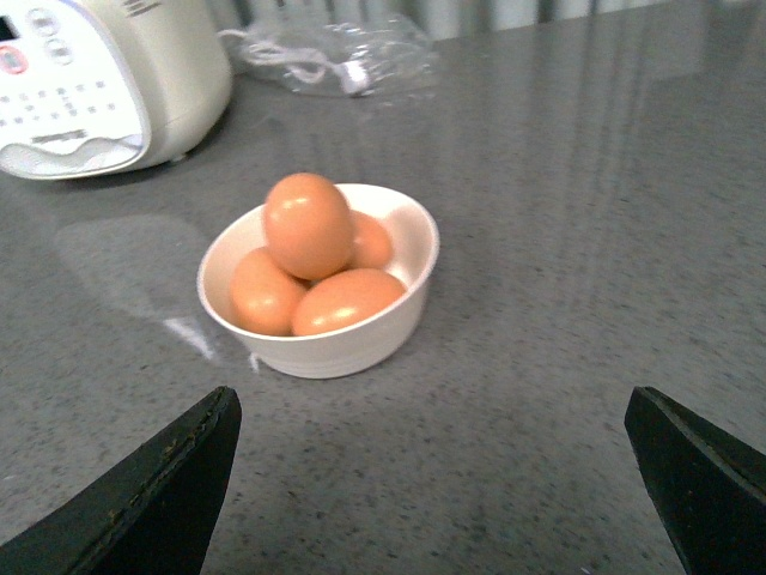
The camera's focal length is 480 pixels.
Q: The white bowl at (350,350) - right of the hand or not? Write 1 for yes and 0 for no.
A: 0
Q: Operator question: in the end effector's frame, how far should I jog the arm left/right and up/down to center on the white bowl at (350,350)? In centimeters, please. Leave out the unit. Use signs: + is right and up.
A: [-2.3, -5.3]
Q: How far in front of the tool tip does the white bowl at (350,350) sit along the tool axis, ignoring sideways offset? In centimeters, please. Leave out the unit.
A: 8.9
